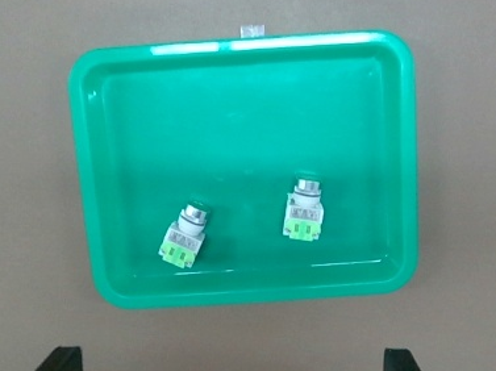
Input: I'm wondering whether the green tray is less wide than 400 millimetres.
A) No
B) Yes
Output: B
